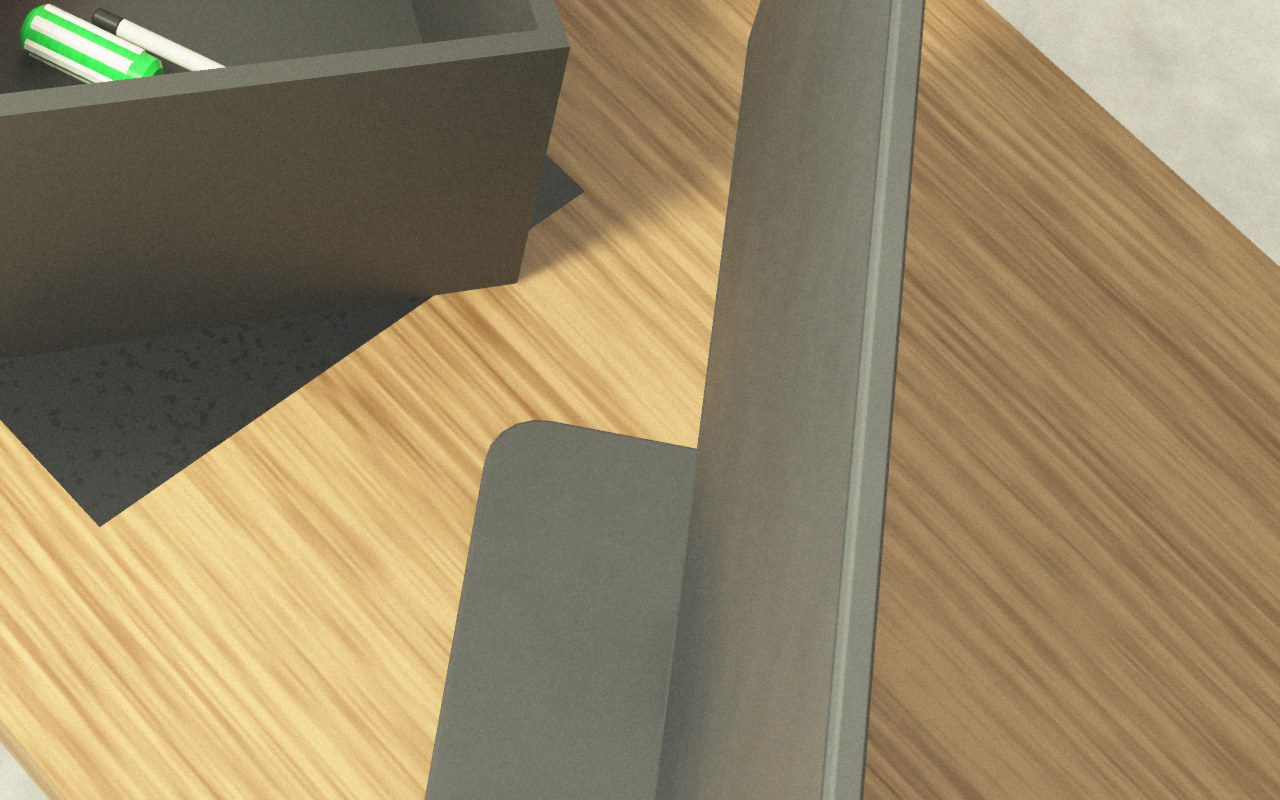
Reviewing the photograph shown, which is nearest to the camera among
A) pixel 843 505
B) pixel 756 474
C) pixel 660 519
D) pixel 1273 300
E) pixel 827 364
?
pixel 843 505

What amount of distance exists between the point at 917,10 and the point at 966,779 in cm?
45.2

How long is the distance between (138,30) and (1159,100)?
4.333ft

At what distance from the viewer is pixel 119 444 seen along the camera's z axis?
110.6 cm

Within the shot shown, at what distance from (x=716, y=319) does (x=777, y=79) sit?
11.0cm

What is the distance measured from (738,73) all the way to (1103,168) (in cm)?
18.5

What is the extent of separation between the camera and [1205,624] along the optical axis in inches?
45.25

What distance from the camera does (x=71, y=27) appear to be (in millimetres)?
1183

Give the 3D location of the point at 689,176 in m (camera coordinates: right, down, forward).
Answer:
(0.023, -0.106, 1.232)

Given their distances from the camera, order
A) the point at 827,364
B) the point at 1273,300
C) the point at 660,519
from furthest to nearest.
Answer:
the point at 1273,300 > the point at 660,519 > the point at 827,364

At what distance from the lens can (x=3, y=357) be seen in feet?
3.67

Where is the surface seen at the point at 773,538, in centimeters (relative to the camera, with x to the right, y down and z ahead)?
(4.0, 4.1, 77.3)

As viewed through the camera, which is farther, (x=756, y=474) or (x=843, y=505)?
(x=756, y=474)

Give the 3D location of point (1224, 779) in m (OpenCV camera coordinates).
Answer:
(0.249, 0.162, 1.111)

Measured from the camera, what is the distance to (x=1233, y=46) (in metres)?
2.38

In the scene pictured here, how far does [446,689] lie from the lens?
1.06 m

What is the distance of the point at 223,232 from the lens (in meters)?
1.08

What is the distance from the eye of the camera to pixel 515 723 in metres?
1.06

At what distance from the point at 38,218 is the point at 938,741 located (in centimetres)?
42.9

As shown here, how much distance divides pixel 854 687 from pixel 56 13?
2.282ft

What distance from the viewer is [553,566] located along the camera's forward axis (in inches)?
43.28

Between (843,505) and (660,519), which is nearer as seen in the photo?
(843,505)
